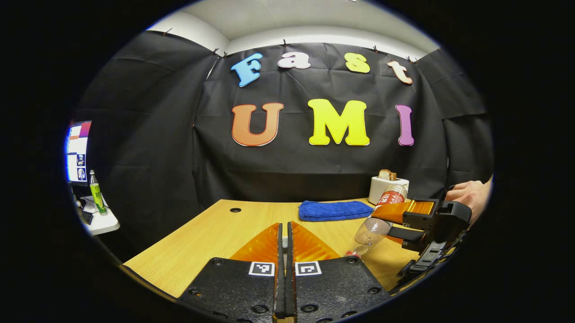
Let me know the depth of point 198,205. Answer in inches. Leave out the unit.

28.3

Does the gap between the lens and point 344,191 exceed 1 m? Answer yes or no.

no

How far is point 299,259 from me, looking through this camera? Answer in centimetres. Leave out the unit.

8.0

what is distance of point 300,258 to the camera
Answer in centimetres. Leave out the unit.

8.2

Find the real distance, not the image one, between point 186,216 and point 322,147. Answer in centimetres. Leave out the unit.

86.5

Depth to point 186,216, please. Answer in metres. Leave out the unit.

0.618

